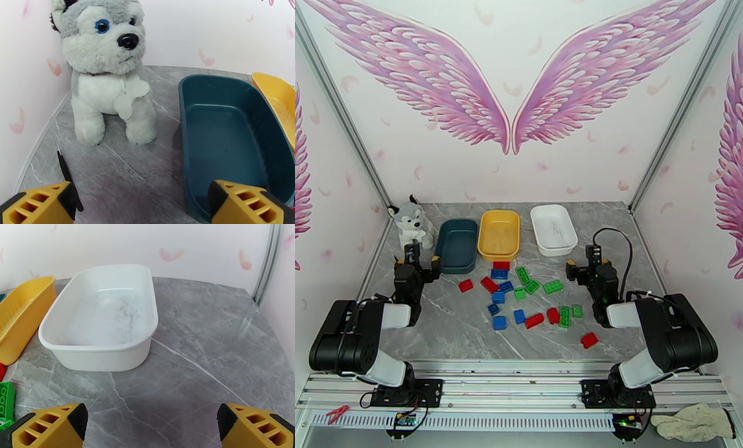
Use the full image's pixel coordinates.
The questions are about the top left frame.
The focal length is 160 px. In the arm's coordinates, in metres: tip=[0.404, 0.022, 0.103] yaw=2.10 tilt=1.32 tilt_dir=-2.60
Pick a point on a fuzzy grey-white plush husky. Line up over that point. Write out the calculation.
Fuzzy grey-white plush husky: at (107, 67)
Going straight down, the gripper lands at: (149, 216)
Error right in the image ≈ -0.037 m
Error up in the image ≈ 0.107 m
Image right, in the arm's axes = (cos(yaw), sin(yaw)) = (cos(2.10), sin(2.10)) = (-0.505, 0.863)
Image up, in the arm's axes = (-sin(yaw), cos(yaw)) = (-0.863, -0.505)
Move = error right × image right + error up × image up = -0.037 × (-0.505, 0.863) + 0.107 × (-0.863, -0.505) = (-0.074, -0.086) m
Goal = tip + move = (0.404, 0.022) + (-0.074, -0.086) = (0.330, -0.064) m
Length of the move = √((-0.074)² + (-0.086)²) = 0.113 m
Lined up already (within 0.02 m)? 0.113 ≥ 0.02, so no
